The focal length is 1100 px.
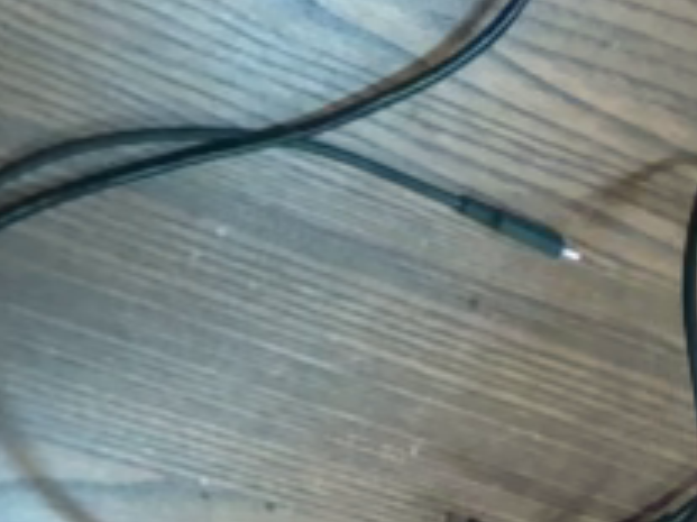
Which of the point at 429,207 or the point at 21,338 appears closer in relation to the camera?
the point at 21,338

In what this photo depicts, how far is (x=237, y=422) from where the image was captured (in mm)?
349

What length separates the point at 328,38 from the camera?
327 millimetres

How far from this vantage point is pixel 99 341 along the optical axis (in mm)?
332

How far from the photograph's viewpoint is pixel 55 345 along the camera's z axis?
0.329 metres

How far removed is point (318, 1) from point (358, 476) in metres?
0.153

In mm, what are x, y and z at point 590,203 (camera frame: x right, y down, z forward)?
(79, -19, 361)

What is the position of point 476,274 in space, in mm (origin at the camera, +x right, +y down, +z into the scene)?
(41, 4, 357)

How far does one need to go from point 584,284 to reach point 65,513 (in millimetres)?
181

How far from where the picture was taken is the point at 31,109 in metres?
0.311

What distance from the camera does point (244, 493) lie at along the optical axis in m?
0.354

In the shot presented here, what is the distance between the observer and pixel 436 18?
0.334m

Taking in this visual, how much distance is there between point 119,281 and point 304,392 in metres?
0.069

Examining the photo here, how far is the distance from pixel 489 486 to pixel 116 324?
0.450 feet

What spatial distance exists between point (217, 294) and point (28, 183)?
66mm

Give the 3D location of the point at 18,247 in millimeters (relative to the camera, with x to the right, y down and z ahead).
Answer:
(-97, -4, 320)

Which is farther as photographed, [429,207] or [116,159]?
[429,207]

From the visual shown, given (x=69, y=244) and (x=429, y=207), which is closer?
(x=69, y=244)

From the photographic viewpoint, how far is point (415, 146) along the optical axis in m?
0.342

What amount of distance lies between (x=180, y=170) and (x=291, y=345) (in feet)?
0.216

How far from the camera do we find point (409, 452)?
36.6 cm
